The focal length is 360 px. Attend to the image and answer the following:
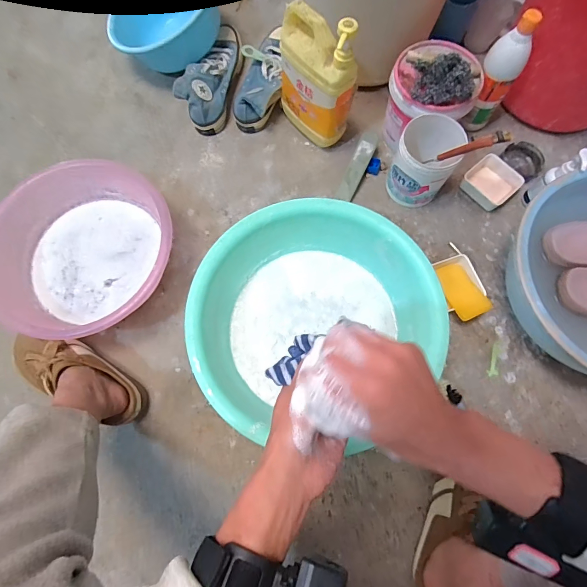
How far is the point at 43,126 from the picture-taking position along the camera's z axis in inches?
31.42

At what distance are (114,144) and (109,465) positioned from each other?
63.2 cm

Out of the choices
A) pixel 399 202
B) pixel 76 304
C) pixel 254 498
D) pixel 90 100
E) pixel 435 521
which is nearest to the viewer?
pixel 254 498

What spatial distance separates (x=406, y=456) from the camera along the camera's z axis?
0.254m

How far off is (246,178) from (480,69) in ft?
1.530

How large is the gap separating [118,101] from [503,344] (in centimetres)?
94.5

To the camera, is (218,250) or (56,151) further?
(56,151)

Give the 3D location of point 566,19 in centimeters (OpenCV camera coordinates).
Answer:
(45.0, -45.1, 59.6)

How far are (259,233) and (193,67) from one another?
42.6 centimetres

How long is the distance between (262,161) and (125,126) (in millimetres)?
319

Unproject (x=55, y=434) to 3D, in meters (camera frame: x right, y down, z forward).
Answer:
(-0.270, 0.160, 0.410)

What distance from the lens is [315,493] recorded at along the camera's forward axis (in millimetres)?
267

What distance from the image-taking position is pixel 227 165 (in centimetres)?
75.3

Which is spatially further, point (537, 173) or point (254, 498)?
point (537, 173)

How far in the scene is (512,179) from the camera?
720 mm

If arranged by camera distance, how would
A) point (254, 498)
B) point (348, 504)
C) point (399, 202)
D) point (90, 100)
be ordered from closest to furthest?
point (254, 498), point (348, 504), point (399, 202), point (90, 100)

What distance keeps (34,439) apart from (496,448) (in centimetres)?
44.2

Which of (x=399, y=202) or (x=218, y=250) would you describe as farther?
(x=399, y=202)

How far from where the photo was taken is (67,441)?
1.359 feet

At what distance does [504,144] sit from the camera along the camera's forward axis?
744mm

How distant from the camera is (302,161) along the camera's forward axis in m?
0.755

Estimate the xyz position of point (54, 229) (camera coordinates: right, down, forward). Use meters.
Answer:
(-0.445, -0.119, 0.674)

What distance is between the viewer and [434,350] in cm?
51.7
